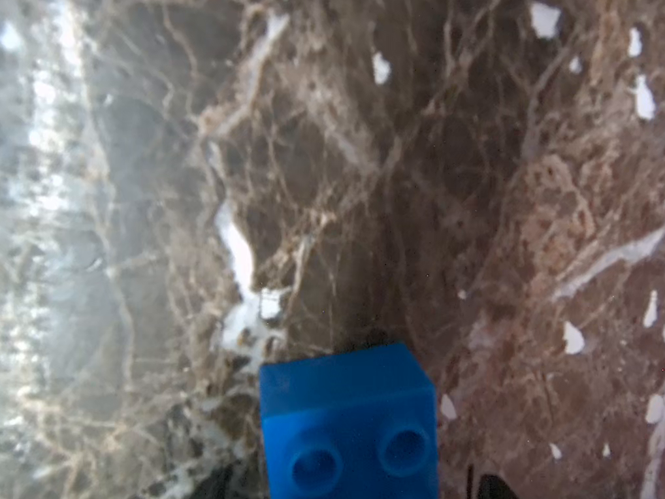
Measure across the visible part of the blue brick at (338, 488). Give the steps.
Real size ≈ 3.1 cm
Edge pixels: (270, 491), (437, 484)
Size in pixels = √((437 - 270)² + (491 - 484)²) = 167 px
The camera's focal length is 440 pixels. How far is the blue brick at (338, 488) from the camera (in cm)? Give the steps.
Depth = focal length × real size / size in pixels = 440 × 3.1 / 167 = 8.2 cm
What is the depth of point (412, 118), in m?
0.09
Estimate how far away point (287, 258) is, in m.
0.09
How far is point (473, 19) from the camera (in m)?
0.09
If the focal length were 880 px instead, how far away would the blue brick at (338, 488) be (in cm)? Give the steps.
Depth = focal length × real size / size in pixels = 880 × 3.1 / 167 = 16.3 cm
